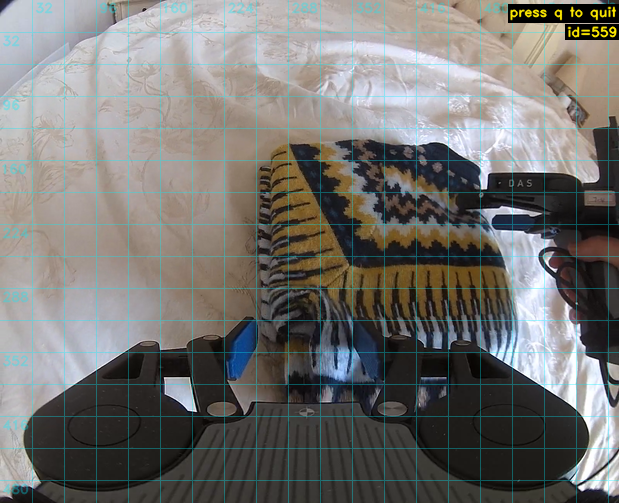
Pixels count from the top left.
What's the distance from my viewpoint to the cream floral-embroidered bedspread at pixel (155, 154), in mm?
233 millimetres
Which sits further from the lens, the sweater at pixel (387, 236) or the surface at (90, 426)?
the sweater at pixel (387, 236)
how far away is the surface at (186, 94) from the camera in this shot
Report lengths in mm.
282 millimetres
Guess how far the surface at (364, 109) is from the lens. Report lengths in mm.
309 millimetres
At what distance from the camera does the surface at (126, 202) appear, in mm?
196 millimetres
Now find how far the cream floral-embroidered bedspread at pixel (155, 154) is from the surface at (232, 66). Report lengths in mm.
202 millimetres
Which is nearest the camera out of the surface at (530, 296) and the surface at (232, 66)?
the surface at (530, 296)
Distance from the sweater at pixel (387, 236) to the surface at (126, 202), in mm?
206 millimetres
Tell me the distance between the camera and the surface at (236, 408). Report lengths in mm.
62 millimetres
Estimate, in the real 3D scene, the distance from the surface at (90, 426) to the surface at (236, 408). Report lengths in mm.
38 millimetres
